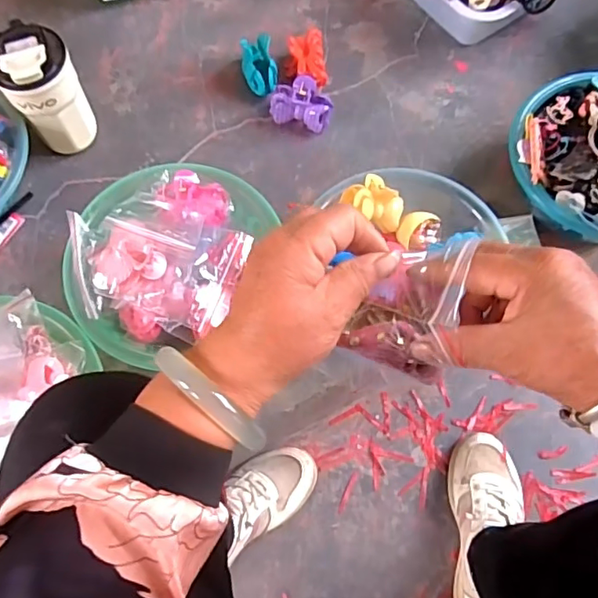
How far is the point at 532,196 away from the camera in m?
0.641

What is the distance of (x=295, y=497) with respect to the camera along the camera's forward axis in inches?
27.71

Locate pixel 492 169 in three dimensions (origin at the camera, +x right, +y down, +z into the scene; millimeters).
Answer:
(253, -168, 726)

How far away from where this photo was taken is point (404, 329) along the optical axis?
1.014ft

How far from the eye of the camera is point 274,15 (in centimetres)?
83.5

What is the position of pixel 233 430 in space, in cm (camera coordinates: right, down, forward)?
(-3.4, 6.8, 27.6)

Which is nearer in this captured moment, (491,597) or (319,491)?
(491,597)

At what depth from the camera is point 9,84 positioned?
602mm

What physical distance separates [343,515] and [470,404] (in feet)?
0.807

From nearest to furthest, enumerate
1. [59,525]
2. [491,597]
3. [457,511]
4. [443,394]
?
[59,525], [491,597], [457,511], [443,394]

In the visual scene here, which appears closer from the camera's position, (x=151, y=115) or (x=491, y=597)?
(x=491, y=597)

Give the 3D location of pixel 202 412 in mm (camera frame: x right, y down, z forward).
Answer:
(-48, 57, 270)

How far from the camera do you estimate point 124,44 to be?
804 millimetres

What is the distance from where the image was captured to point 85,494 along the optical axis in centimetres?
23.5

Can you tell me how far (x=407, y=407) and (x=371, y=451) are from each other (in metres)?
0.085

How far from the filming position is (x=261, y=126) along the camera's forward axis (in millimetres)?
752

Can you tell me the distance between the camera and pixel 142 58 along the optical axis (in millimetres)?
795

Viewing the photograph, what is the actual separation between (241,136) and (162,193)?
18.1 cm

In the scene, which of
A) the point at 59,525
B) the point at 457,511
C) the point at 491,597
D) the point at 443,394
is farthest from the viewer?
the point at 443,394

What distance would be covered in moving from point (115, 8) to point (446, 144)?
1.705ft

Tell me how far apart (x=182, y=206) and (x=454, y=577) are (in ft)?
1.939

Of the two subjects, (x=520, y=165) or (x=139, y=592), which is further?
(x=520, y=165)

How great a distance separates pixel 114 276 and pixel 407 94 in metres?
0.476
